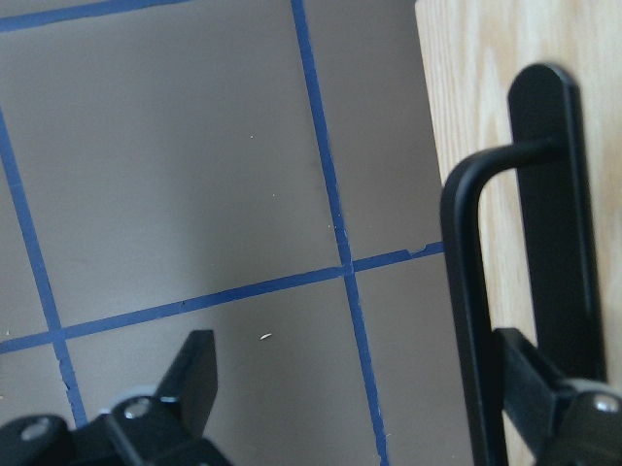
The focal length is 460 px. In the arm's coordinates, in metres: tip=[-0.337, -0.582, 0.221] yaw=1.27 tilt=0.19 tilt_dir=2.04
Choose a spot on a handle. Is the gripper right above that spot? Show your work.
Handle: pixel (462, 320)
Spot straight below the gripper: (303, 259)
Error right in the image ≈ 0.031 m
Error up in the image ≈ 0.013 m (measured parallel to the ground, though from here the point appears below the landing spot)
Image right, in the arm's axes = (cos(yaw), sin(yaw)) = (cos(1.27), sin(1.27)) = (0.296, 0.955)
Image up, in the arm's axes = (-sin(yaw), cos(yaw)) = (-0.955, 0.296)
Move = error right * image right + error up * image up = 0.031 * (0.296, 0.955) + 0.013 * (-0.955, 0.296) = (-0.003, 0.033) m
New position = tip + move = (-0.337, -0.582) + (-0.003, 0.033) = (-0.340, -0.549) m
Distance to move = sqrt((-0.003)^2 + 0.033^2) = 0.033 m
Lined up (within 0.02 m)? 0.033 >= 0.02, so no
